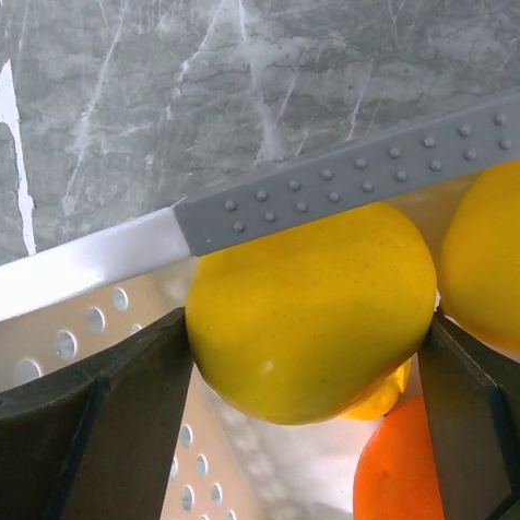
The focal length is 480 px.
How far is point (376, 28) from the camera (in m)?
0.15
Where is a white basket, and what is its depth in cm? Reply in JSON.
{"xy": [233, 452], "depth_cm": 20.6}
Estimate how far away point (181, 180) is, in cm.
17.2
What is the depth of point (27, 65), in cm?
16.0
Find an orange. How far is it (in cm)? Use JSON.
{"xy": [398, 494], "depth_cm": 14.2}
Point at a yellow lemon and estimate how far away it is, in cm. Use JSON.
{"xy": [310, 299], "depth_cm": 11.3}
